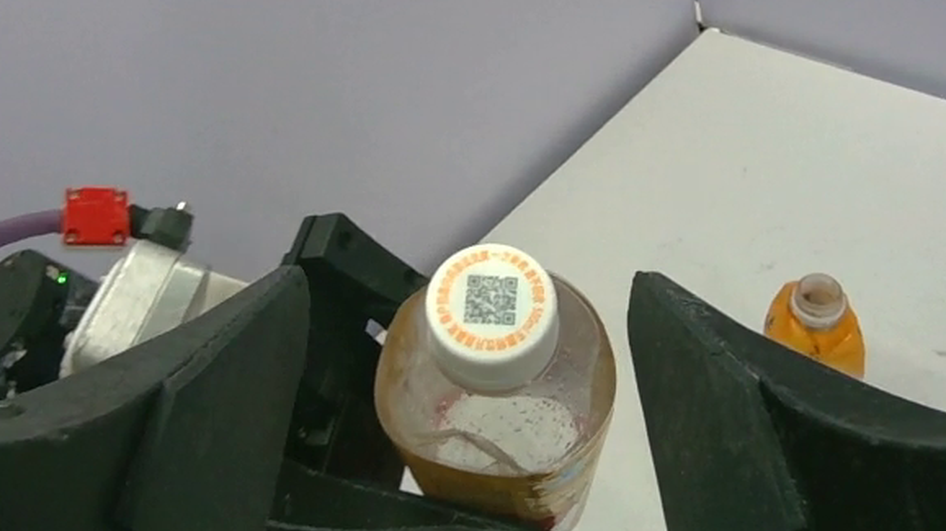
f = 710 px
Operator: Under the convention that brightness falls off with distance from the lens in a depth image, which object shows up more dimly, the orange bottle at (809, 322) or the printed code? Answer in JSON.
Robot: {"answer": "the orange bottle"}
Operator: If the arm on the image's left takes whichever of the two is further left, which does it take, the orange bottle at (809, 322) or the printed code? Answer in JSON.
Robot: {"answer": "the printed code"}
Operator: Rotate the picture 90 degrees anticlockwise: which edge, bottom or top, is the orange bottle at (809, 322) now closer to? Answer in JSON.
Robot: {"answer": "top"}
